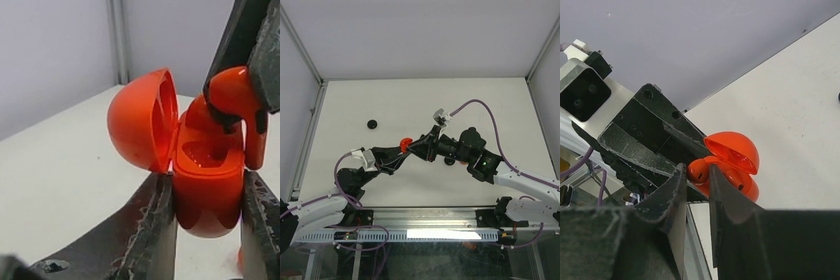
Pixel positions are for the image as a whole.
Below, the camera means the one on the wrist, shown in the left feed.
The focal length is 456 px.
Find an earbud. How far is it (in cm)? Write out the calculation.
Pixel: (235, 92)
Endpoints: (220, 71), (262, 161)
Size in the image = √((262 − 220)² + (161 − 71)²) = 99 px
True size ≈ 2.9 cm
Depth = focal length × true size / size in the image = 456 × 2.9 / 99 = 13.4 cm
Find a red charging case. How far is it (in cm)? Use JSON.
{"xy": [208, 186], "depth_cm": 12.1}
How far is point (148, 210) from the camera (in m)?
0.11
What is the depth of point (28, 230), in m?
0.53
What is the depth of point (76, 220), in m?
0.55
